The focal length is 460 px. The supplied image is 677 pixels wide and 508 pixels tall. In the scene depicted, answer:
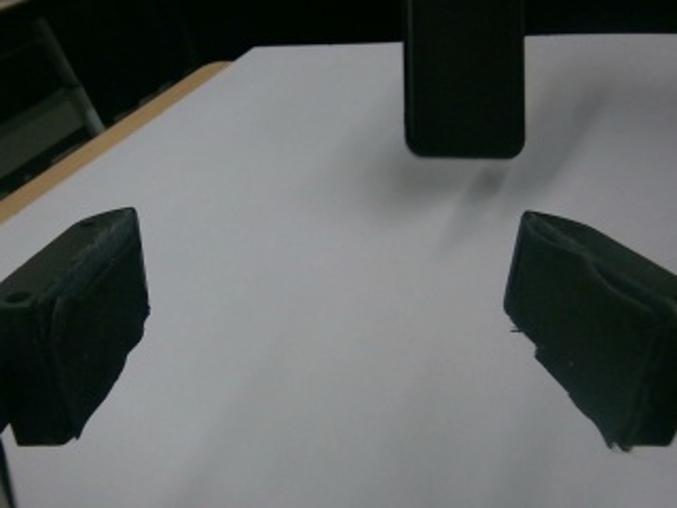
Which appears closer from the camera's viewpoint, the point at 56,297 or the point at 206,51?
the point at 56,297

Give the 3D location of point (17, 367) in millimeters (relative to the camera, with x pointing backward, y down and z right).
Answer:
(-64, 17, -48)

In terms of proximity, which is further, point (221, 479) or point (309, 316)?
point (309, 316)

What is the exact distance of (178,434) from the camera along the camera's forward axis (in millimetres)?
214

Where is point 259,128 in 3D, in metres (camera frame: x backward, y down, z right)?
(-0.454, -0.126, -0.080)

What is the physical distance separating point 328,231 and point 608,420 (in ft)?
0.798

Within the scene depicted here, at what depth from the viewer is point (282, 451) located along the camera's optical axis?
0.202 m

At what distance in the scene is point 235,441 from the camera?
0.208 meters

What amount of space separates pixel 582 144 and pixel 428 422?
9.62 inches

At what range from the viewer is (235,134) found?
0.453 m

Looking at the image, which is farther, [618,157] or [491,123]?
[618,157]

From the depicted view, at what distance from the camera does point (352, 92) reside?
481mm

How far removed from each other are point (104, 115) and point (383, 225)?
7.668 feet

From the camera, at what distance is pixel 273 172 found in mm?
384

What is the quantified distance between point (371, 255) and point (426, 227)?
41mm

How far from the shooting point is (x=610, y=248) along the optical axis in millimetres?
86

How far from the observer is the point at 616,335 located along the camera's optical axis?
7.8 cm
